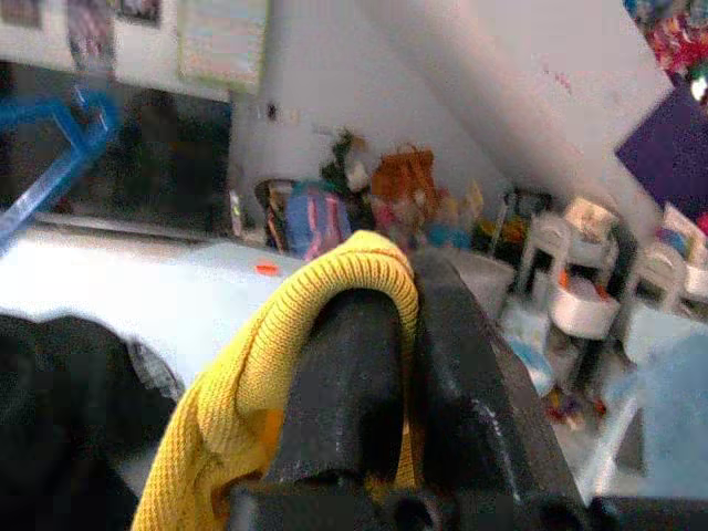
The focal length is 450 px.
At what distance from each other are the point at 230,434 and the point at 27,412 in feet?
0.779

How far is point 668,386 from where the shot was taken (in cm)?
62.5

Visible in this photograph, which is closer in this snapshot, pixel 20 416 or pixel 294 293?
pixel 294 293

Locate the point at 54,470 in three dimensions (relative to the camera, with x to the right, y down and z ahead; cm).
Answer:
(-17.1, 11.9, 25.6)

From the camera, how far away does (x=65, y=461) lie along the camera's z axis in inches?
10.39

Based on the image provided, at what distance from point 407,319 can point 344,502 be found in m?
0.028

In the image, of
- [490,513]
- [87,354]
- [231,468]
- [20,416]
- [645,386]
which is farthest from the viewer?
[645,386]

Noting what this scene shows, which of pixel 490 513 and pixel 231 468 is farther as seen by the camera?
pixel 231 468

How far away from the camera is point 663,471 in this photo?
60.7 centimetres

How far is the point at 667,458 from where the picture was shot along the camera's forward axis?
606 millimetres

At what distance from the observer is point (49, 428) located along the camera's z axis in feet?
0.849

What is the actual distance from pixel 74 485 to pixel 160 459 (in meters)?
0.248

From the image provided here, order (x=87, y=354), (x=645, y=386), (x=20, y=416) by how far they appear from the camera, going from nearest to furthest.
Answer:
(x=20, y=416)
(x=87, y=354)
(x=645, y=386)

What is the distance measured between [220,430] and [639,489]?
0.756 metres

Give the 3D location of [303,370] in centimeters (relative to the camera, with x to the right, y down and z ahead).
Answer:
(-0.7, 1.5, 6.3)

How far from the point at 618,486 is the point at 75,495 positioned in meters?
0.732

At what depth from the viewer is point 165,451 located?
0.078 m

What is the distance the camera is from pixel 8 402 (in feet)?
0.793

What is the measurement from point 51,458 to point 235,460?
0.245m

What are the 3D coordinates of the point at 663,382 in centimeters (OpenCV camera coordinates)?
(43.8, 17.0, 63.0)

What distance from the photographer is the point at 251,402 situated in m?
0.074

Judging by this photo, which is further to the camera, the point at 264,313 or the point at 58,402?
the point at 58,402

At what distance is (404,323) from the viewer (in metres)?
0.071
